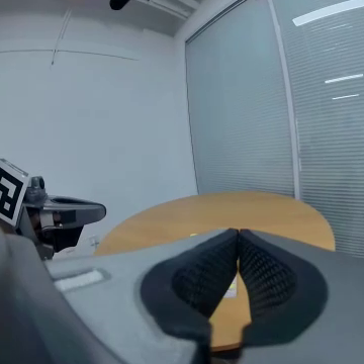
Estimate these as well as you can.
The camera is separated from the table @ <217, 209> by 837 mm.
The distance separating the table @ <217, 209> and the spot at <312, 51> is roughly 1102 mm.
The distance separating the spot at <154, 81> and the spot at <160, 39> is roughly 639 mm.
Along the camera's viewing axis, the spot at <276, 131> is 813 mm out.
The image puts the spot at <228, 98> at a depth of 1097 mm.
